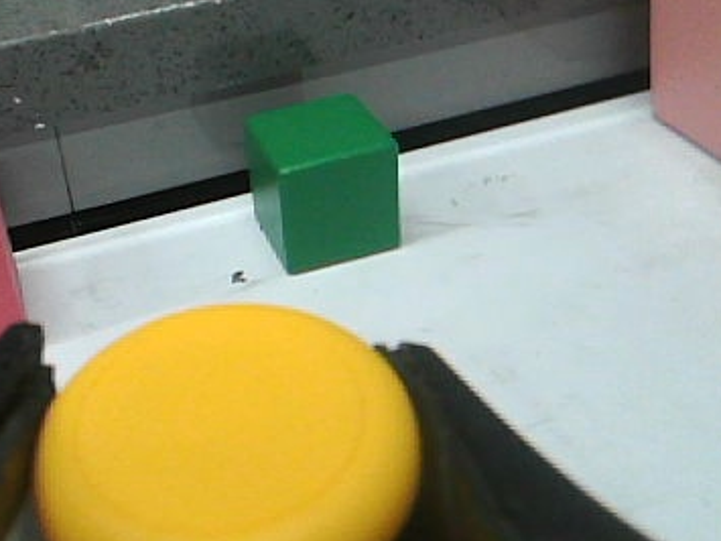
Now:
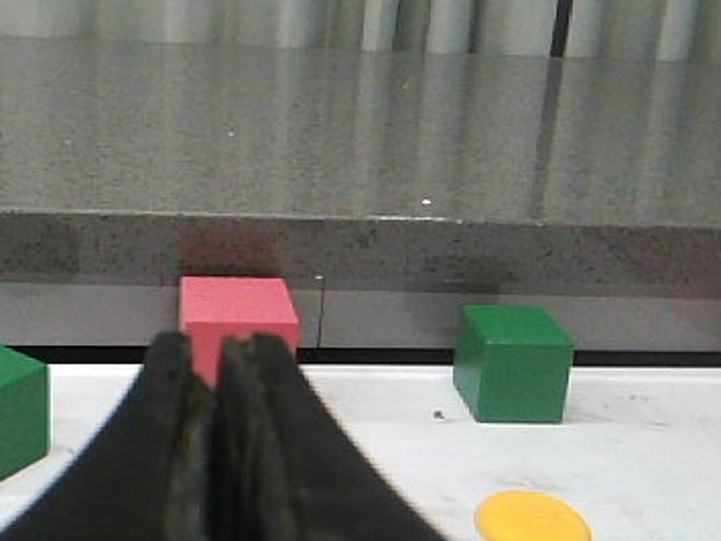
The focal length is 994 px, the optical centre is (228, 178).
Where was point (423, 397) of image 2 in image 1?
[218, 253]
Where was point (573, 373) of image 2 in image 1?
[407, 167]
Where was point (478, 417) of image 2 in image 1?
[289, 269]
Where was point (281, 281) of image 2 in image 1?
out of view
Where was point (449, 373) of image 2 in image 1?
[251, 206]
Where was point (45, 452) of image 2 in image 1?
out of view
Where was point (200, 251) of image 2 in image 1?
out of view
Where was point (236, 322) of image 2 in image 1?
out of view
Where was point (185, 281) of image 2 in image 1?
out of view
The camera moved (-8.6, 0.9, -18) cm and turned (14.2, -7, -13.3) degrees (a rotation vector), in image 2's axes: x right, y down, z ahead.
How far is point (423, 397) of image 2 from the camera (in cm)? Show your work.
In image 1: (218, 253)
Lens distortion: small
Corrected for the turn = (218, 253) rotated by (-14.2, 7, 13.3) degrees = (294, 520)
Parallax in x = 294 - 423 = -129 px
Pixels from centre = 294 - 228 = 66 px
Depth = (focal length * move right - pixels from centre * move ahead) / parallax = (994 * (-8.6) - 66 * (-18)) / (-129) = (-8548.4 - (-1188)) / (-129) = -7360.4 / (-129) = 57.1 cm
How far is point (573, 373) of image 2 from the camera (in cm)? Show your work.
In image 1: (407, 167)
Lens distortion: small
Corrected for the turn = (407, 167) rotated by (-14.2, 7, 13.3) degrees = (512, 479)
Parallax in y = 479 - 373 = 106 px
Pixels from centre = 479 - 178 = 301 px
Depth = (focal length * move down - pixels from centre * move ahead) / parallax = (994 * 0.9 - 301 * (-18)) / 106 = (894.6 - (-5418)) / 106 = 6312.6 / 106 = 59.6 cm
